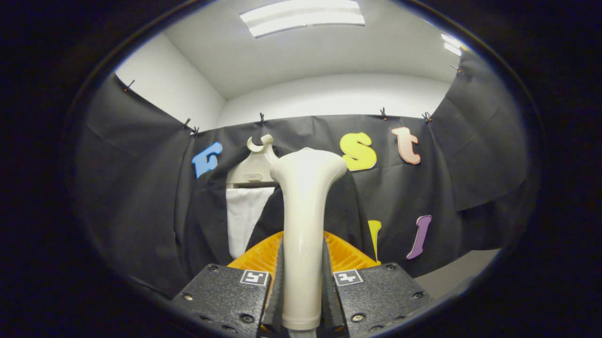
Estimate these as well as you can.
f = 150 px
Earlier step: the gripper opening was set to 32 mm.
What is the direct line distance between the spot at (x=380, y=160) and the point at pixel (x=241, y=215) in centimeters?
~73 centimeters
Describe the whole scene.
A wide-angle camera looks past a gripper with dark plates and orange-yellow fingers, with a smooth white object upright in front of it. Behind it, black fabric is clipped along the walls and decorated with colorful letter shapes. White upper walls and a ceiling with lights are visible above.
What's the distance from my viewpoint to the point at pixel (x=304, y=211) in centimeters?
~12 centimeters
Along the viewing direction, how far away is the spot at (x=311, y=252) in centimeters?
~10 centimeters
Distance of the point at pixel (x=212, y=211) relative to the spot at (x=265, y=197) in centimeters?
~12 centimeters
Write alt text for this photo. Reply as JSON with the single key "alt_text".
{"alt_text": "Fisheye view of a gripper with a smooth white object in front of black fabric decorated with colorful letters"}
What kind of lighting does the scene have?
Bright artificial ceiling lighting
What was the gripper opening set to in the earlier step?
The gripper opening was set to 32 mm.
